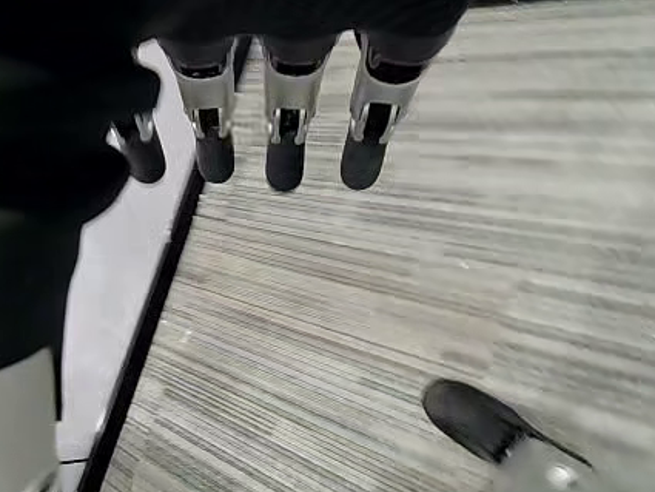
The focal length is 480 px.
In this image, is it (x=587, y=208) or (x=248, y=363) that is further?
(x=248, y=363)

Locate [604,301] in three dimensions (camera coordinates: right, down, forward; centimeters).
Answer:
(29.0, 6.2, 57.1)

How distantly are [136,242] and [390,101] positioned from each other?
2.271 ft

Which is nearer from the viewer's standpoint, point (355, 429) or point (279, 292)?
point (355, 429)

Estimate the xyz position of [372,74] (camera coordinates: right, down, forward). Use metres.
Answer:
(0.010, -0.042, 0.128)

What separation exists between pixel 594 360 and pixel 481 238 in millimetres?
181

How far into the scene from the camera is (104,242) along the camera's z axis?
0.69 m

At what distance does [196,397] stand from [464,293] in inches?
16.93

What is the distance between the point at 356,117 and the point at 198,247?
741 millimetres

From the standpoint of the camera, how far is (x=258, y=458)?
2.166ft

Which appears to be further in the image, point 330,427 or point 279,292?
point 279,292

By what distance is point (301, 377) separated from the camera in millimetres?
675

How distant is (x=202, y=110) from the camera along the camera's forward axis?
0.526ft

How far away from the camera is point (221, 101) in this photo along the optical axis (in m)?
0.16

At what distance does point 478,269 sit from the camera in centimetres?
63.2

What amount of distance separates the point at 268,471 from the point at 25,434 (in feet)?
2.15

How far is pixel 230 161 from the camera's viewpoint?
0.625ft

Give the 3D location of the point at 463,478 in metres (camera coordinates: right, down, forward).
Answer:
(0.150, 0.261, 0.555)

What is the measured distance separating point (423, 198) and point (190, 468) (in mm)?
524

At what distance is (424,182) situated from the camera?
703 millimetres

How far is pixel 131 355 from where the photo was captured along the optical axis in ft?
2.59
